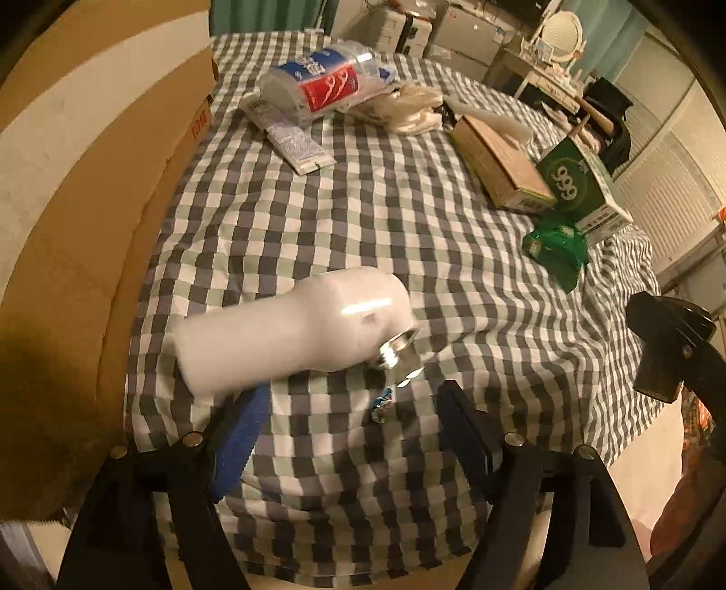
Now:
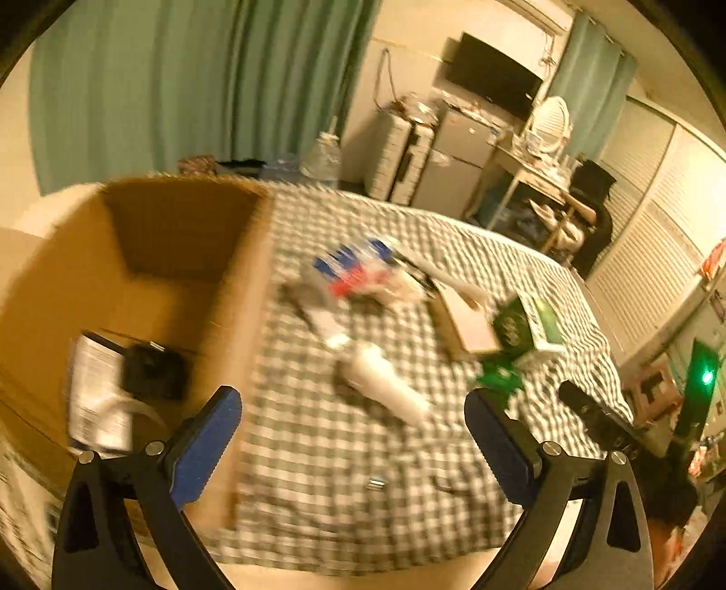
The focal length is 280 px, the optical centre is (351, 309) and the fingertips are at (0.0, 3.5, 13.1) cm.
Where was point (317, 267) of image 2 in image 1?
[284, 68]
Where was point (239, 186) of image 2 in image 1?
out of view
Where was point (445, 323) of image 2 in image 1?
[480, 154]
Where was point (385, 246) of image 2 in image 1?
[382, 69]
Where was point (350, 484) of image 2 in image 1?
[340, 410]
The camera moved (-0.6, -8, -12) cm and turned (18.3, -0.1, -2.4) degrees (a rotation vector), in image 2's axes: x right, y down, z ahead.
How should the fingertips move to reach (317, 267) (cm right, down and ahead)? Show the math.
Same point in image 1: (284, 68)
Lens distortion: too large to triangulate
Depth ≈ 31.4 cm
Right of the camera = (x - centre x) · depth / focal length = (317 - 351) · 31.4 / 280 = -3.8 cm
Down from the camera = (y - centre y) · depth / focal length = (267 - 309) · 31.4 / 280 = -4.7 cm
From the fingertips = (right, down, depth) - fingertips = (-3.8, -4.7, 31.4) - (0.0, 3.5, 13.1) = (-3.8, -8.2, 18.3) cm
Would the fingertips close on that exact spot? no
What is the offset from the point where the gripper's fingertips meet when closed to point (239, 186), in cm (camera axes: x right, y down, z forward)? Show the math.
Same point in image 1: out of view, so can't triangulate
Depth ≈ 22.9 cm
Right of the camera ≈ -10.5 cm
Down from the camera ≈ -11.5 cm
From the fingertips = (right, down, depth) - fingertips = (-10.5, -11.5, 22.9) - (0.0, 3.5, 13.1) = (-10.5, -15.0, 9.8) cm
Would the fingertips close on that exact spot? no
